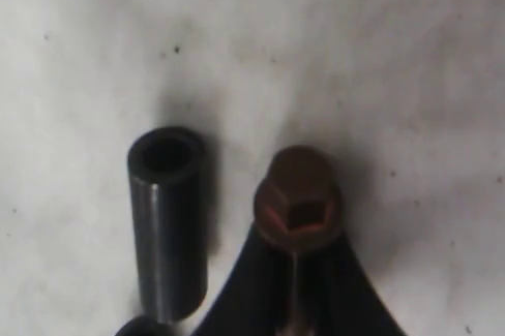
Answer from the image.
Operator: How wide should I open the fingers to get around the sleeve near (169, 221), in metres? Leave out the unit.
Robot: 0.014
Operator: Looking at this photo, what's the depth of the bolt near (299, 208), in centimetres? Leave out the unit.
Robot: 8.5
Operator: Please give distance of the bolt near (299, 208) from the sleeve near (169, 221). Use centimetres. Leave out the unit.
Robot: 2.6
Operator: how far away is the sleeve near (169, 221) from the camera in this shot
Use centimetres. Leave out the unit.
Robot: 9.3
